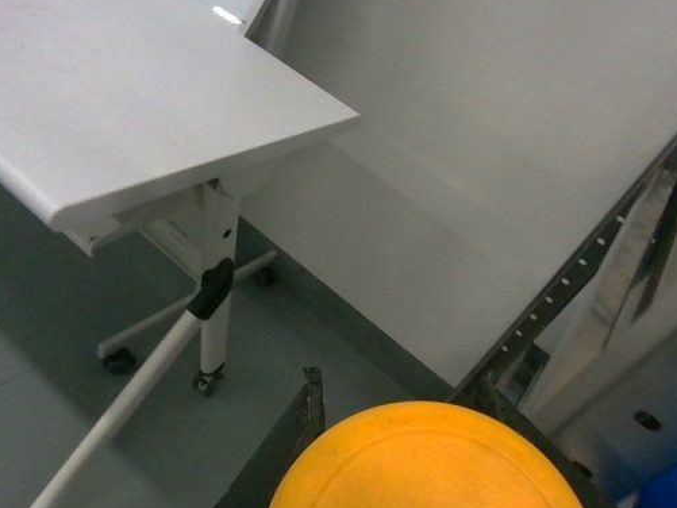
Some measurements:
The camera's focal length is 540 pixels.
I want the one farther from the camera, the spot at (634, 480) or the yellow button @ (433, 505).
1. the spot at (634, 480)
2. the yellow button @ (433, 505)
Answer: 1. the spot at (634, 480)
